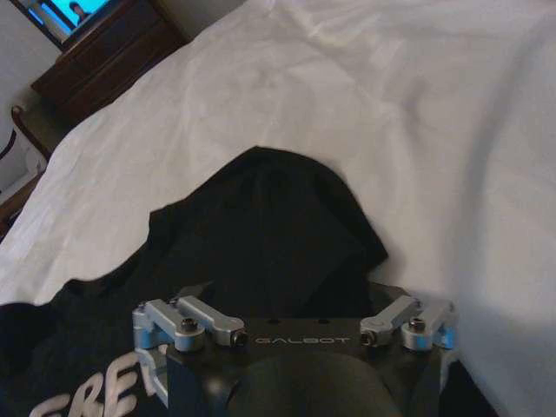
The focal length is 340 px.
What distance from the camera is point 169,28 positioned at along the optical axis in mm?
2462

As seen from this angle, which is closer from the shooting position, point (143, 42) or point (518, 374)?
point (518, 374)

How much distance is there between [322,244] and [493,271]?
0.111m

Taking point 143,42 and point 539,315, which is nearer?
point 539,315

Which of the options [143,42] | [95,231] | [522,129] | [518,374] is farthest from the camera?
[143,42]

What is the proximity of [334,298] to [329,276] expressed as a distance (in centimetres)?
1.5

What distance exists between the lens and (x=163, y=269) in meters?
0.370

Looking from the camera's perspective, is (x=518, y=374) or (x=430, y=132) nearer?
(x=518, y=374)

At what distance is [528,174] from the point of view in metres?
0.208

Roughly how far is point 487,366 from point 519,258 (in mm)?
60

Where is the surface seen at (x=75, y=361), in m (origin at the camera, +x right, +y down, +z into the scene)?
(-0.203, 0.154, 0.344)

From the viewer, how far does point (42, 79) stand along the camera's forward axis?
246.1 cm

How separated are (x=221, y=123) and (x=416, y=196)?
36.3 cm

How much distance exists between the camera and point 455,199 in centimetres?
22.3

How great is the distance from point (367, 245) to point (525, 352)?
0.342 ft

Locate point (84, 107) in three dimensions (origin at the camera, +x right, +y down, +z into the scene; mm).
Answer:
(-1480, -814, 2636)

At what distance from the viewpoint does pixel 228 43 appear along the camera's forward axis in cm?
77.4

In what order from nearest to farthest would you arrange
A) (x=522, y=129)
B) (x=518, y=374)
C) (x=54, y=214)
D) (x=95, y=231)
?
(x=518, y=374)
(x=522, y=129)
(x=95, y=231)
(x=54, y=214)

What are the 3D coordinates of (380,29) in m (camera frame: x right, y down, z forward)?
(0.139, -0.238, 0.441)

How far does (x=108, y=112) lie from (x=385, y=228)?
3.963ft

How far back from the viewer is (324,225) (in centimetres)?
26.9

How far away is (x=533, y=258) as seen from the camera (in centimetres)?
18.1

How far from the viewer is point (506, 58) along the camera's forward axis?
28.3cm
